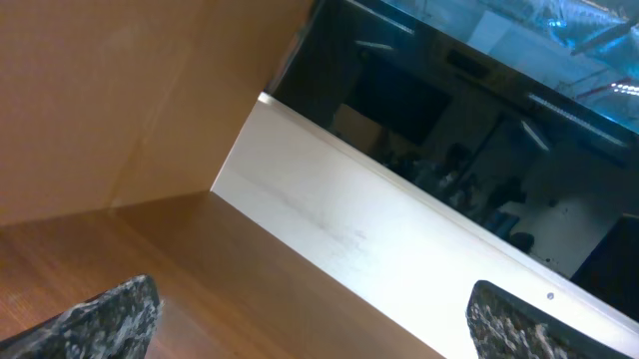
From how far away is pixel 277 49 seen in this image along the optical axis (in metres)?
0.98

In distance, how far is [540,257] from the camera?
3.164ft

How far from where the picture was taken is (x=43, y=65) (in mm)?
443

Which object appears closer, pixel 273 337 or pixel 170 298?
pixel 170 298

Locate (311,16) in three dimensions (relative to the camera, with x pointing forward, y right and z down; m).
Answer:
(1.063, -0.031, -0.540)

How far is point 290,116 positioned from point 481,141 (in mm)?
605

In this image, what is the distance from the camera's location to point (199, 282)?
26.61 inches

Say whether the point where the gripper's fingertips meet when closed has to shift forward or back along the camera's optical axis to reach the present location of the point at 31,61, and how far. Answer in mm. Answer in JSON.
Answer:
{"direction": "forward", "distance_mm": 333}

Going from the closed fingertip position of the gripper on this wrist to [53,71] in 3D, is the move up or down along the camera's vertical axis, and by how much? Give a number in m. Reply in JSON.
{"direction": "up", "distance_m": 0.190}

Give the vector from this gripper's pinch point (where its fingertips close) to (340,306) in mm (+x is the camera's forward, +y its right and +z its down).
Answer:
(814, 58, 321)

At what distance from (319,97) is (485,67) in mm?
521

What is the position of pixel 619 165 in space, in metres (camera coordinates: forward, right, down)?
(0.912, 0.850, -0.044)

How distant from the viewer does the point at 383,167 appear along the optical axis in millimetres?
996

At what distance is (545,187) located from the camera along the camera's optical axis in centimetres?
95.9

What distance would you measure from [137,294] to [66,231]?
26.21 inches

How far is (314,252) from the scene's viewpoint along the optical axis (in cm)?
105.5

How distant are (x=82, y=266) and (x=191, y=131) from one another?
404 mm

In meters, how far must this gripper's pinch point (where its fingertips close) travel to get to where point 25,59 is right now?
0.54

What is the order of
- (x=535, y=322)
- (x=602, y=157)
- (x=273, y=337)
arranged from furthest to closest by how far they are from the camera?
(x=602, y=157) → (x=273, y=337) → (x=535, y=322)

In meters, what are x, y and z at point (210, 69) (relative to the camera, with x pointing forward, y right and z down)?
(0.759, -0.259, -0.261)

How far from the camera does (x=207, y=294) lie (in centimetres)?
65.6

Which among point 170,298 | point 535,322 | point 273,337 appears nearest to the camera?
point 535,322

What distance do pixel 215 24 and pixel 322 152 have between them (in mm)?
476

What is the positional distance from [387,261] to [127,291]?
0.98 metres

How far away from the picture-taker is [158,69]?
2.040 ft

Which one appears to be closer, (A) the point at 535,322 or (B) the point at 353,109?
(A) the point at 535,322

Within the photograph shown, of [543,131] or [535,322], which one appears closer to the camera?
[535,322]
